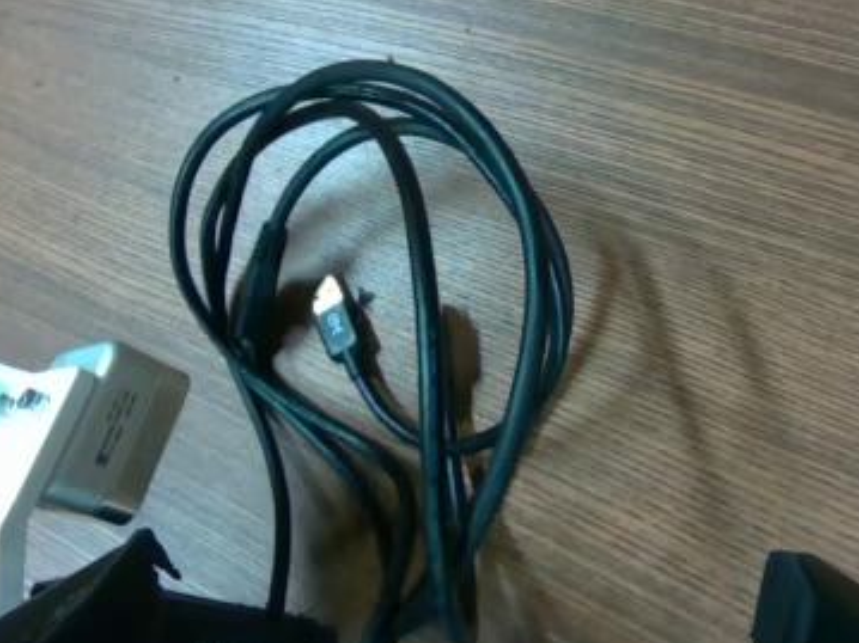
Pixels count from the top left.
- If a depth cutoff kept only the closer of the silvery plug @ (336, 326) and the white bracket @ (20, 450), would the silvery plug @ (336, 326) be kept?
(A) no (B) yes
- A
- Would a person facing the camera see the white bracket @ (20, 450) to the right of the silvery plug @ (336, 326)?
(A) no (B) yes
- B
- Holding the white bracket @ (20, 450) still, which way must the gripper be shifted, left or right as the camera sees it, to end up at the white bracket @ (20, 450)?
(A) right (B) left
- B
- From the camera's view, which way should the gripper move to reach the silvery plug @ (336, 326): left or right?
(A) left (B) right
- A
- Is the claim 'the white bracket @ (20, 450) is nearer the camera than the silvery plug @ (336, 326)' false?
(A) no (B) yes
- A
